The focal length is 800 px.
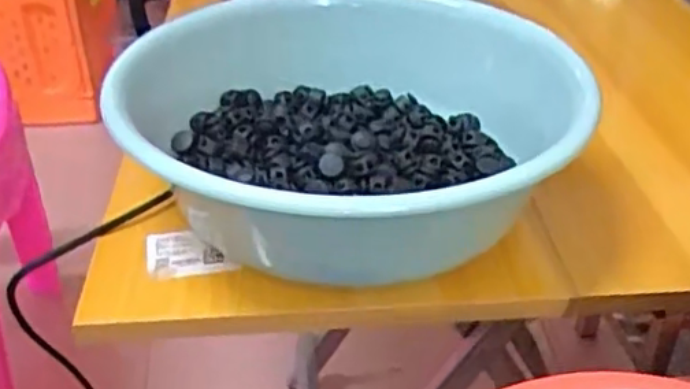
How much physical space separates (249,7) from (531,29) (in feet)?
0.72

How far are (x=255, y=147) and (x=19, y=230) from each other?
0.40m

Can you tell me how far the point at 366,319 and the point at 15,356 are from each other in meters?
0.46

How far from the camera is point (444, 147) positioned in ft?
1.83

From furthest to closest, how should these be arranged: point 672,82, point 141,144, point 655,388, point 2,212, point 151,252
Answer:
point 672,82
point 2,212
point 151,252
point 141,144
point 655,388

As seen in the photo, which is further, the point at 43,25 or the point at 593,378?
the point at 43,25

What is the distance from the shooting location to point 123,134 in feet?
1.44

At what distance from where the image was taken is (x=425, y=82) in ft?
2.18

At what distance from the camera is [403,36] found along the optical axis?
63.6 centimetres

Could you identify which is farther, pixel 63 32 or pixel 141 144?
pixel 63 32

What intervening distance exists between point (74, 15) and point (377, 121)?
115.1 centimetres

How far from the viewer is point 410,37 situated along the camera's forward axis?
0.64 metres

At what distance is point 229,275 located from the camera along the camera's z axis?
0.49m

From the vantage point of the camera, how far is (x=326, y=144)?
54.6 cm

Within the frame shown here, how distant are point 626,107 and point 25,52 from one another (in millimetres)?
1170

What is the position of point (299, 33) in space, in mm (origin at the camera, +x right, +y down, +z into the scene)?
(-36, -128, 647)

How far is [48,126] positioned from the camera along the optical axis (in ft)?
6.16

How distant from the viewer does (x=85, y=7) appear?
1.64 meters

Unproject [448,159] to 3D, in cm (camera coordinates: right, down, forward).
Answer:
(7.1, -2.4, 55.1)

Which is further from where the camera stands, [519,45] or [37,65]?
[37,65]

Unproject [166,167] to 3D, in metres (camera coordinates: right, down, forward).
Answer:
(-0.092, -0.014, 0.418)

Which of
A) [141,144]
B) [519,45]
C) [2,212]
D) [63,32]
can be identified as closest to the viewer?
[141,144]

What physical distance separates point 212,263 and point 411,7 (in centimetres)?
26.9
